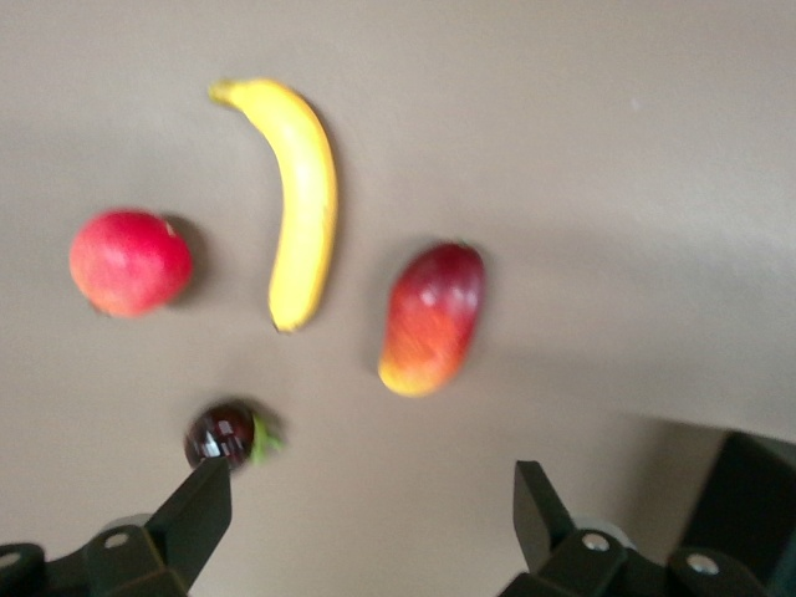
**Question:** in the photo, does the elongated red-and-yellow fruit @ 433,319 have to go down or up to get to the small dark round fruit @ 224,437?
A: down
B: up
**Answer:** A

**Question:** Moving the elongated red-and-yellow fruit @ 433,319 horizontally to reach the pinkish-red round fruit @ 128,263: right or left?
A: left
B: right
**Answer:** A

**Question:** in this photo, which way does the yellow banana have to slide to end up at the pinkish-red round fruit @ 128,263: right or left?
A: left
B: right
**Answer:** A

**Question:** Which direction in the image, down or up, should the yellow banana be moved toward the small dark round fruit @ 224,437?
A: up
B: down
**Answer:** B

